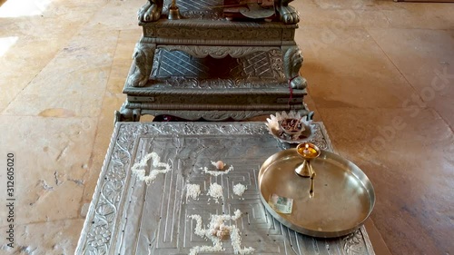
Question: Do you know how wide the silver plate on floor located at (328, 198) is (metres)? Answer in JSON.
Answer: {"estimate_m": 0.29}

Question: Estimate the brass oil lamp located at (306, 164)'s real width, not how big it looks in the image. Report lengths in metres. Answer in JSON.
Answer: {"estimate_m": 0.07}

Question: What is the maximum extent of the carved stone pedestal located at (212, 87) (metres)? Answer in JSON.
Answer: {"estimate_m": 0.60}

Question: Figure out the length of the brass oil lamp located at (306, 164). Report lengths in metres. Answer in JSON.
Answer: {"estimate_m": 0.14}

